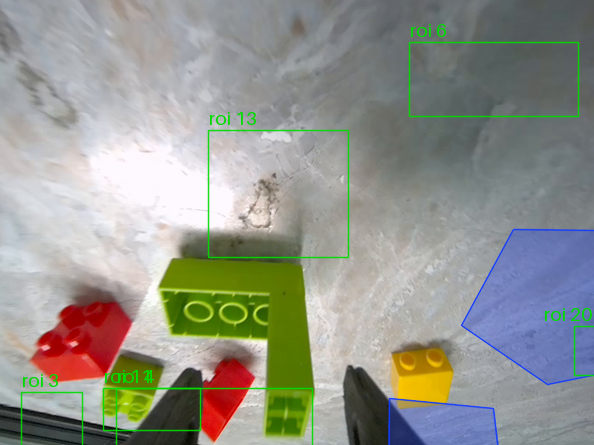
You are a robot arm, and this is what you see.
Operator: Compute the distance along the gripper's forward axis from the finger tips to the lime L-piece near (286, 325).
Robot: approx. 1.3 cm
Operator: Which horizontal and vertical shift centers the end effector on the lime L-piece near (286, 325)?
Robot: 0.6 cm to the right; 1.2 cm up
